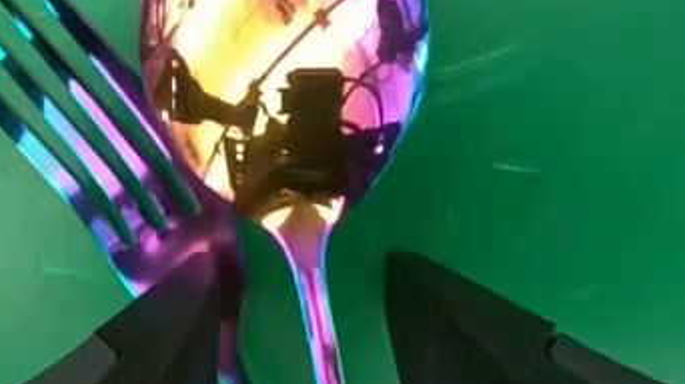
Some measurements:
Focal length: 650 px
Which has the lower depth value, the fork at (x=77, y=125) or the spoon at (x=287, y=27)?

The spoon

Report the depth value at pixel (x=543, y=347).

8 centimetres

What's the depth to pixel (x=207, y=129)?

9 centimetres

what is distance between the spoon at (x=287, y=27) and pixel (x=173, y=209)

4 centimetres

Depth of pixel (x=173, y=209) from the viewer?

11 centimetres

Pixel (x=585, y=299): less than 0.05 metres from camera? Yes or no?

No

